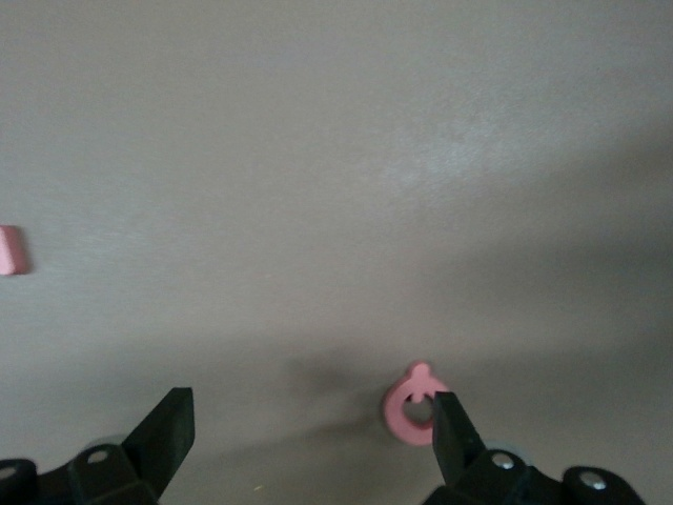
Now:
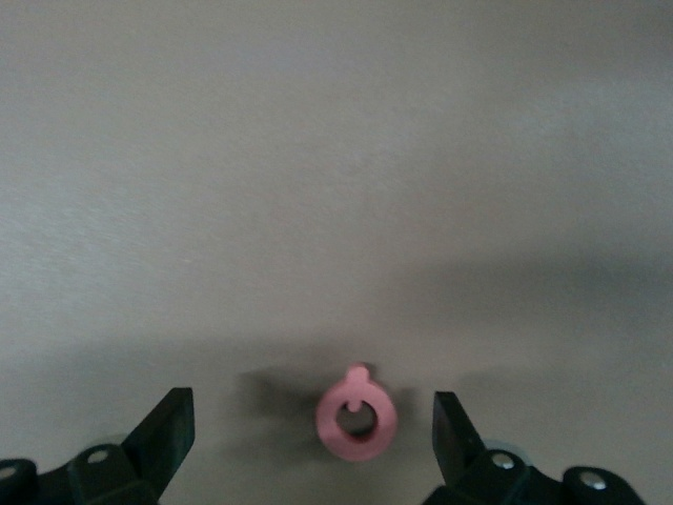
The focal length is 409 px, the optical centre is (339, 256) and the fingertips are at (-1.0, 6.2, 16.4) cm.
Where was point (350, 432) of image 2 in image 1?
[415, 420]
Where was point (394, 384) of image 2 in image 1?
[451, 377]
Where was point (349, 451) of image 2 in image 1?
[415, 437]
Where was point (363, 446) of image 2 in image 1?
[426, 432]
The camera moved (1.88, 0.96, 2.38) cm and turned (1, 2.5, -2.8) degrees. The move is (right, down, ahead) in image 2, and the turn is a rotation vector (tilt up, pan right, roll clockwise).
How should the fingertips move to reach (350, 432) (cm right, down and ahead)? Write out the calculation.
In image 1: (415, 420)
Lens distortion: small
Without the rotation = (415, 420) rotated by (-1, -2.5, 2.8) degrees = (389, 430)
Parallax in x = 389 - 350 = 39 px
Pixels from centre = 389 - 339 = 50 px
Depth = (focal length * move right - pixels from centre * move ahead) / parallax = (409 * 1.88 - 50 * 2.38) / 39 = (768.92 - 119) / 39 = 649.92 / 39 = 16.7 cm
Right of the camera = (x - centre x) * depth / focal length = (350 - 339) * 16.7 / 409 = 0.4 cm
Down from the camera = (y - centre y) * depth / focal length = (432 - 256) * 16.7 / 409 = 7.2 cm
Offset = (right, down, depth) - fingertips = (0.4, 7.2, 16.7) - (-1.0, 6.2, 16.4) = (1.4, 1.0, 0.3) cm
Between the fingers? maybe
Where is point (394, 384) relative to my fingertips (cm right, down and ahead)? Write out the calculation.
In image 1: (451, 377)
Lens distortion: small
Without the rotation = (451, 377) rotated by (-1, -2.5, 2.8) degrees = (426, 388)
Parallax in x = 426 - 394 = 32 px
Pixels from centre = 426 - 339 = 87 px
Depth = (focal length * move right - pixels from centre * move ahead) / parallax = (409 * 1.88 - 87 * 2.38) / 32 = (768.92 - 207.06) / 32 = 561.86 / 32 = 17.6 cm
Right of the camera = (x - centre x) * depth / focal length = (394 - 339) * 17.6 / 409 = 2.4 cm
Down from the camera = (y - centre y) * depth / focal length = (384 - 256) * 17.6 / 409 = 5.5 cm
Offset = (right, down, depth) - fingertips = (2.4, 5.5, 17.6) - (-1.0, 6.2, 16.4) = (3.4, -0.7, 1.2) cm
Between the fingers? maybe
